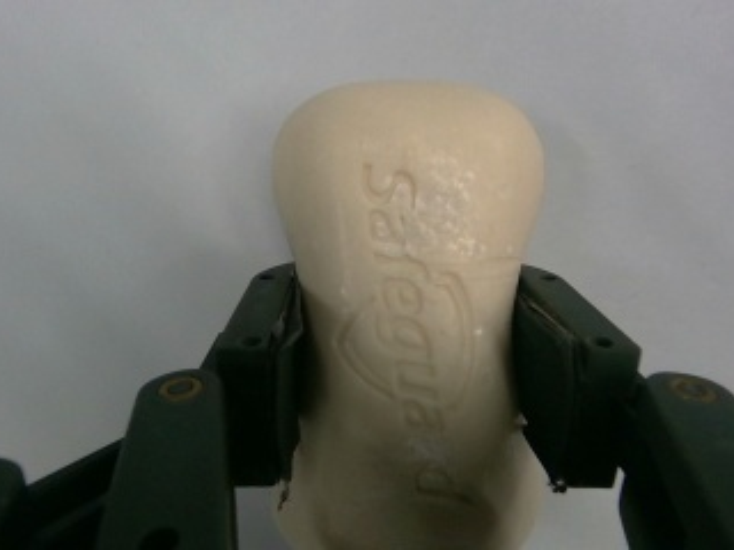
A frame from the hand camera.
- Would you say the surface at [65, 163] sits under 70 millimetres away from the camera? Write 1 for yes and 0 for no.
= 0
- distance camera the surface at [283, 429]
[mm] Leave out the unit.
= 75
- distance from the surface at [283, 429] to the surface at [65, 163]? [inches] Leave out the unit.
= 3.9
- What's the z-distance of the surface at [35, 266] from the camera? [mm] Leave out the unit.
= 129
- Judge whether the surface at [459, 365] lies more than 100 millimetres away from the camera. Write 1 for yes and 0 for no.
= 0
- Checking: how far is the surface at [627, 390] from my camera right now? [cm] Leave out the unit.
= 6.9
